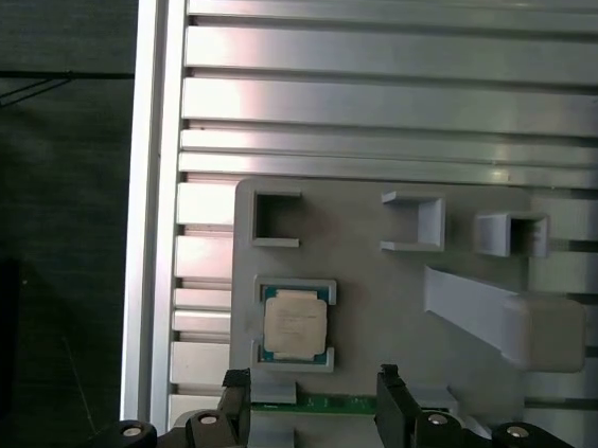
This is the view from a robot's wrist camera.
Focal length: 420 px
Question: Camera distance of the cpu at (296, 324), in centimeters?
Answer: The depth is 29.3 cm.

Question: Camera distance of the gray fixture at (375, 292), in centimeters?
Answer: The depth is 31.0 cm.

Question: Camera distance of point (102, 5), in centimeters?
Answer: The depth is 117.8 cm.

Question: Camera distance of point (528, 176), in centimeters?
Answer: The depth is 32.0 cm.

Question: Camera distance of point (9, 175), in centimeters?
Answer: The depth is 115.8 cm.

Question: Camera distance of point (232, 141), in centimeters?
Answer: The depth is 31.7 cm.

